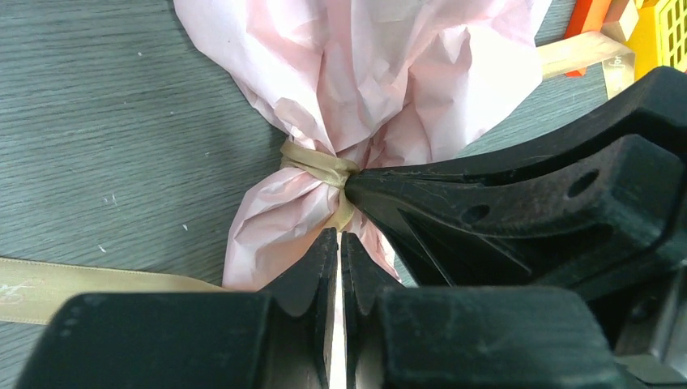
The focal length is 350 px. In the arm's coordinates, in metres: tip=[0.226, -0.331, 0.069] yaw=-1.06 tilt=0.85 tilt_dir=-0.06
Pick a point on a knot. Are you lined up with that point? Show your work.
Knot: at (330, 168)
Going straight down, the gripper lands at: (321, 230)
Error right in the picture ≈ 0.005 m
Error up in the picture ≈ 0.028 m
Picture right, in the arm's axes = (cos(yaw), sin(yaw)) = (cos(-1.06), sin(-1.06)) = (0.489, -0.872)
Picture up, in the arm's axes = (-sin(yaw), cos(yaw)) = (0.872, 0.489)
Move = error right · picture right + error up · picture up = 0.005 · (0.489, -0.872) + 0.028 · (0.872, 0.489) = (0.027, 0.009) m
Target = tip + move = (0.226, -0.331) + (0.027, 0.009) = (0.253, -0.322) m
Distance to move = √(0.027² + 0.009²) = 0.028 m
Lined up (within 0.02 m)? 0.028 ≥ 0.02, so no
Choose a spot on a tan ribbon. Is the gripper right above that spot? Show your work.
Tan ribbon: at (587, 49)
Going straight down, the gripper lands at: (321, 230)
Error right in the picture ≈ 0.256 m
Error up in the picture ≈ 0.110 m
Picture right, in the arm's axes = (cos(yaw), sin(yaw)) = (cos(-1.06), sin(-1.06)) = (0.489, -0.872)
Picture up, in the arm's axes = (-sin(yaw), cos(yaw)) = (0.872, 0.489)
Move = error right · picture right + error up · picture up = 0.256 · (0.489, -0.872) + 0.110 · (0.872, 0.489) = (0.221, -0.169) m
Target = tip + move = (0.226, -0.331) + (0.221, -0.169) = (0.447, -0.500) m
Distance to move = √(0.221² + (-0.169)²) = 0.278 m
Lined up (within 0.02 m)? 0.278 ≥ 0.02, so no
